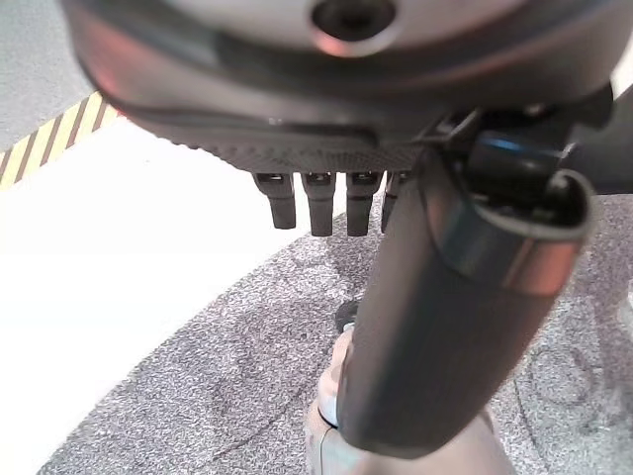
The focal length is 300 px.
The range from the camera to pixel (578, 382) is 18.4 inches.
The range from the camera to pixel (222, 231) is 20.1 inches.
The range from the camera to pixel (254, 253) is 19.8 inches.
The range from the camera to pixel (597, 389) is 18.4 inches.
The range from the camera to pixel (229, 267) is 19.7 inches.
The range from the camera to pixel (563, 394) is 18.3 inches.
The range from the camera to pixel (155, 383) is 18.9 inches.
